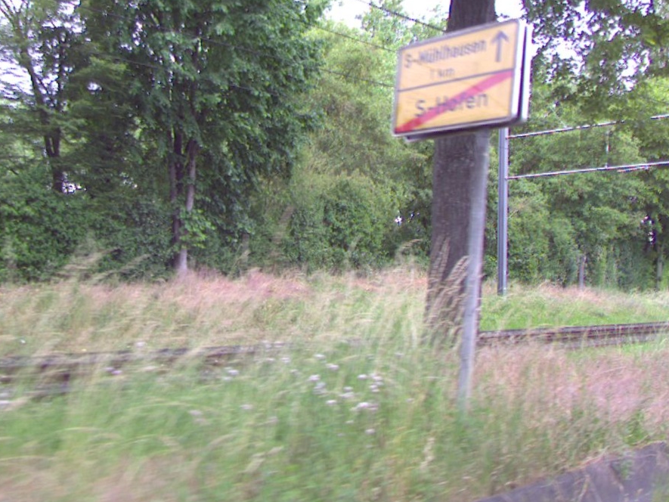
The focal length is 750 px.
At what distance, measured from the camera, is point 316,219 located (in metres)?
26.2

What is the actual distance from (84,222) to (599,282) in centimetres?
3384

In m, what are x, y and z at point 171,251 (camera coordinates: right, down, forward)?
(-4.48, -0.01, 20.31)

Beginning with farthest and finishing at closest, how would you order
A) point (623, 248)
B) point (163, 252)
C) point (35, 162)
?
point (623, 248) → point (163, 252) → point (35, 162)

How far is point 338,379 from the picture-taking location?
5.00 m

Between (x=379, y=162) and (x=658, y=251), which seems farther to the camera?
(x=658, y=251)

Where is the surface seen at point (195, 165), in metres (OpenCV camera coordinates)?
(-3.96, -2.34, 21.08)

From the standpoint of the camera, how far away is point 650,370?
23.0 ft

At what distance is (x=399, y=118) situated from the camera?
5329 mm

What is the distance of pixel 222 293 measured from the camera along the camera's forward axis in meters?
19.8

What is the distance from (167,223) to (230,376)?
53.7 ft

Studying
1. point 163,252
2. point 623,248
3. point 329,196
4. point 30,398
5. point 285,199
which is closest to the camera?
point 30,398

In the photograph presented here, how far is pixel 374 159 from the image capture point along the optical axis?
31.1 m

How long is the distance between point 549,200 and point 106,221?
84.3 feet

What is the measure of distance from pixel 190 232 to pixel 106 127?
355 centimetres

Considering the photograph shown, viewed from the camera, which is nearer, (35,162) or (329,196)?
(35,162)

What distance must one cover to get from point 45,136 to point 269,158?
716cm

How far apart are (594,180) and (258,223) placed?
2254cm

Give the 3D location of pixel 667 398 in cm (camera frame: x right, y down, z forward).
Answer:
(263, 115, 660)

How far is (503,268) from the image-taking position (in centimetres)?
3245

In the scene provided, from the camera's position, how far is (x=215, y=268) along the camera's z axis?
2192 centimetres

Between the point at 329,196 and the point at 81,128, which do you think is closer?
the point at 81,128

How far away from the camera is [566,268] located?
40.8 meters
